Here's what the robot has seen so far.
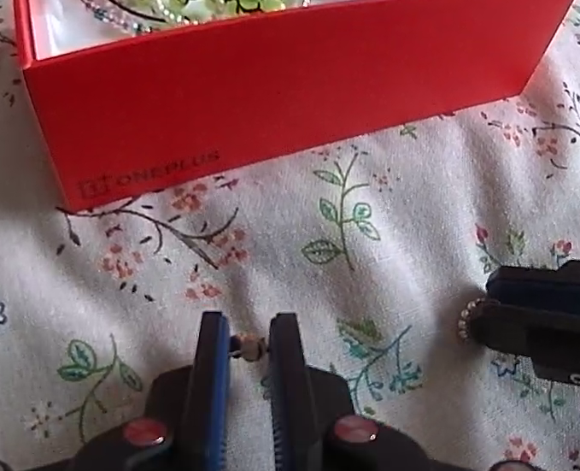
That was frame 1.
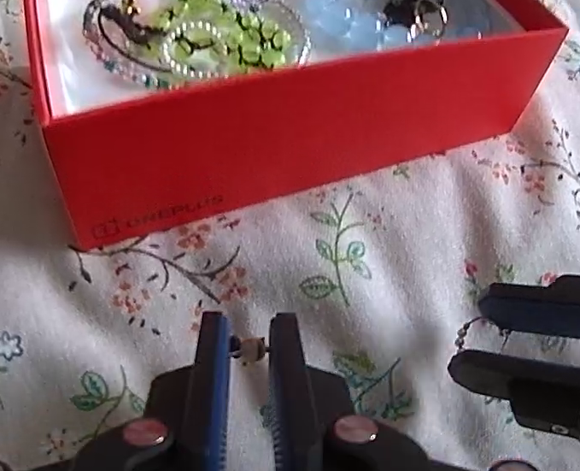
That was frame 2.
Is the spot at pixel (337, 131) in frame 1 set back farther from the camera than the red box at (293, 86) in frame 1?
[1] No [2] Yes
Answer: 2
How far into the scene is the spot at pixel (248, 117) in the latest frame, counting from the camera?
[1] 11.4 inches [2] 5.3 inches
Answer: 2
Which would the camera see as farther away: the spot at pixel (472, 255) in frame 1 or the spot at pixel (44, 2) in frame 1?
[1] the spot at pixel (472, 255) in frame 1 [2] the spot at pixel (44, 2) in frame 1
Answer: 1
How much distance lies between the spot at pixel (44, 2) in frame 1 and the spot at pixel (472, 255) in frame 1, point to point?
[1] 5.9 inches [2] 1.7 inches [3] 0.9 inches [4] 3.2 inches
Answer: 1
